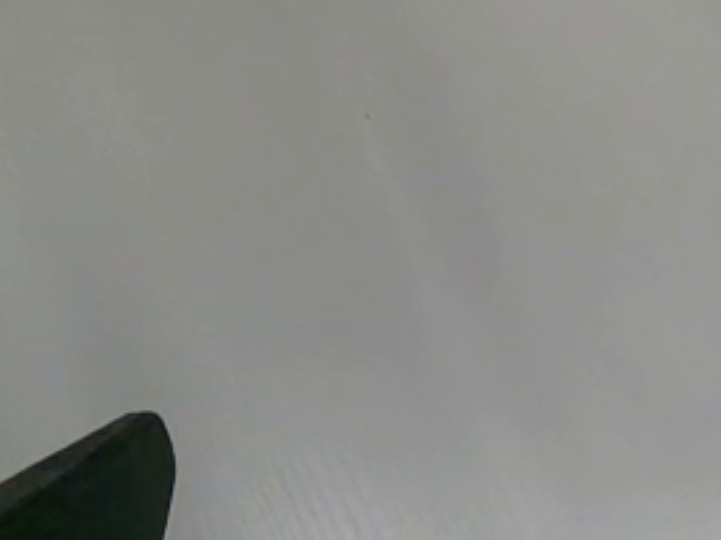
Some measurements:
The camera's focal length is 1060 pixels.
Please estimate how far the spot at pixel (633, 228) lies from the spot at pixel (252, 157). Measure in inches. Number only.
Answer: 6.2
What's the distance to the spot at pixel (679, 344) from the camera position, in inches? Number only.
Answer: 16.5
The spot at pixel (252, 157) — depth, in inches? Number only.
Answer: 15.8
